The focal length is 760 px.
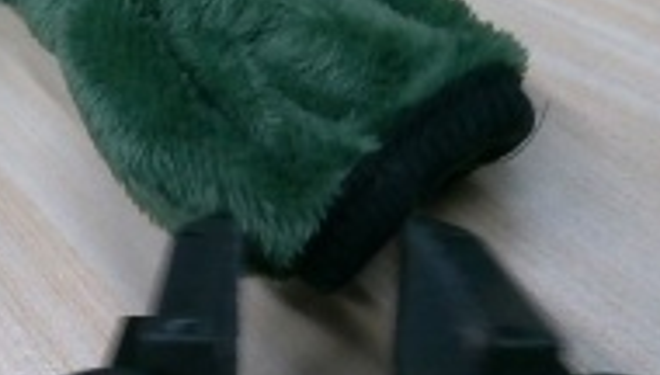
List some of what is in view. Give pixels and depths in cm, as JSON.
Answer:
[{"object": "black cuff", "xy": [415, 175], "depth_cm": 10.7}]

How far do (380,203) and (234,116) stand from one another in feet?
0.08

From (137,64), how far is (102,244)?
38 mm

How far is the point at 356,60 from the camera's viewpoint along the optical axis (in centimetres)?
11.0

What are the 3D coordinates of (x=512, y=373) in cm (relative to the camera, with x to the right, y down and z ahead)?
(1.6, 1.7, 7.0)

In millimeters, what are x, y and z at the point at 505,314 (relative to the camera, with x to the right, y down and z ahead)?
(17, 12, 74)

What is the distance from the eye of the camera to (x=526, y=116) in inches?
4.53

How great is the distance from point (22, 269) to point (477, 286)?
3.54 inches

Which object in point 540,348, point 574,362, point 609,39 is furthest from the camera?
point 609,39

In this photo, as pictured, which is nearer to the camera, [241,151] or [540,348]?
[540,348]

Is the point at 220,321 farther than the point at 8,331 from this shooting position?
No

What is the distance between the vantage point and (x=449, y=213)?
0.426 ft

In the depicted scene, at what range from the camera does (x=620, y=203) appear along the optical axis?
4.99 inches

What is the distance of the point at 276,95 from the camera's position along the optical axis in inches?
3.99

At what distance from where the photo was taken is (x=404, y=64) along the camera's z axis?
0.12 m

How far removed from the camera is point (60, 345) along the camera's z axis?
0.407 feet

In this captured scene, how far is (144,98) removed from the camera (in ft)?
0.35
